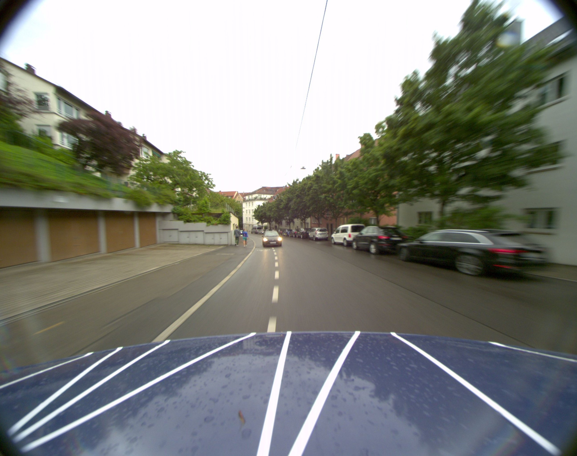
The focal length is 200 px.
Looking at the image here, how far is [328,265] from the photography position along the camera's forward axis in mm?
8721

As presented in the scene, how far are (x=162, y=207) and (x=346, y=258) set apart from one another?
1442 cm

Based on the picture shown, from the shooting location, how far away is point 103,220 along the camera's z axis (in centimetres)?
1128

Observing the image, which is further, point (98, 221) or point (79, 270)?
point (98, 221)

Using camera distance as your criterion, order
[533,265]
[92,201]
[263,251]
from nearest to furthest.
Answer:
[533,265]
[92,201]
[263,251]

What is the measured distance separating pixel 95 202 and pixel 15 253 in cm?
331

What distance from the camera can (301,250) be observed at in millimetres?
14495

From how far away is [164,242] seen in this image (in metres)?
17.2

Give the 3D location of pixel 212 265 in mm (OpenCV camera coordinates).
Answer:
(-3486, 1593, 9106)

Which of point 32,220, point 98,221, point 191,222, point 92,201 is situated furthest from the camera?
point 191,222

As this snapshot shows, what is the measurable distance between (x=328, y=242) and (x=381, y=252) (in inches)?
466

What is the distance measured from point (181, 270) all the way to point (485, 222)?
1213 centimetres

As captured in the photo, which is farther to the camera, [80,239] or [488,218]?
[80,239]

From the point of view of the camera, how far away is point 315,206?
28.4 m

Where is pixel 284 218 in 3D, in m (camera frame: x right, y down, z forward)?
(-1.42, -3.15, 54.18)

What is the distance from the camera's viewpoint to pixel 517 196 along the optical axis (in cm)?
1022

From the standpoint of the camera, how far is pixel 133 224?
13829 mm

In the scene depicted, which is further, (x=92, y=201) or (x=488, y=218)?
(x=92, y=201)

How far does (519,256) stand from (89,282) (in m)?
12.2

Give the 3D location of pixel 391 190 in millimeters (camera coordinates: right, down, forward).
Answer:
(7816, -2994, 15487)

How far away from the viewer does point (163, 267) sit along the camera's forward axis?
862 centimetres

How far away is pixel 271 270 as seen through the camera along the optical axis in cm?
816

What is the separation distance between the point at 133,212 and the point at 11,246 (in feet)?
19.0
